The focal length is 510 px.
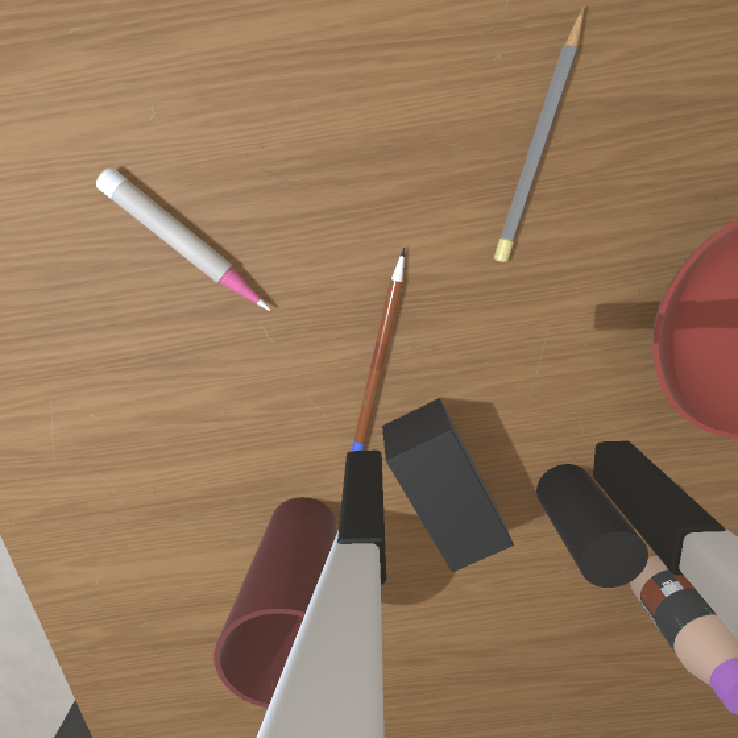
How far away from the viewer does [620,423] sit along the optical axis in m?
0.345

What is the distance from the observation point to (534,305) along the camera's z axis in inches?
12.48

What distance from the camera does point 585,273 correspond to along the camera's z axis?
311 millimetres

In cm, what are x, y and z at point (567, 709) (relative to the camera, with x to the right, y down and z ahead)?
(16.7, 28.7, 43.1)

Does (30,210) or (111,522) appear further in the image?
(111,522)

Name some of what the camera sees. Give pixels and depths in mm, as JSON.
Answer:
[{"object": "pencil", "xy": [539, 141], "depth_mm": 279}, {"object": "cup", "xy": [274, 591], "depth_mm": 262}, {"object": "cylinder", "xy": [592, 527], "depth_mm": 292}, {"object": "box", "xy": [444, 485], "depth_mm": 301}, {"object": "pen", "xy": [380, 355], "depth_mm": 317}, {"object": "bottle", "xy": [691, 629], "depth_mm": 324}]

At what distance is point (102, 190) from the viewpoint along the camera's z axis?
0.280 m

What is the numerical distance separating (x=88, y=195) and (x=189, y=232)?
0.062 meters

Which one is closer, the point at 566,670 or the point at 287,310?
the point at 287,310

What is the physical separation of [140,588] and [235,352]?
20.3cm

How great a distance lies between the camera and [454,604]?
39.2 cm

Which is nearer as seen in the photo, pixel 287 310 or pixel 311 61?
pixel 311 61

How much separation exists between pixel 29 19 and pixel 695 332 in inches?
16.30

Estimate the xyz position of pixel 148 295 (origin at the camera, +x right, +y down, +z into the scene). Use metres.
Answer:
(-0.134, -0.044, 0.311)

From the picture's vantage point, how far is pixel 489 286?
1.026 feet

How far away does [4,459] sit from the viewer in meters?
0.344

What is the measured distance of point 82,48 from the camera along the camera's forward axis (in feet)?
0.878

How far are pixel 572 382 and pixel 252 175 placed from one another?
0.774 ft
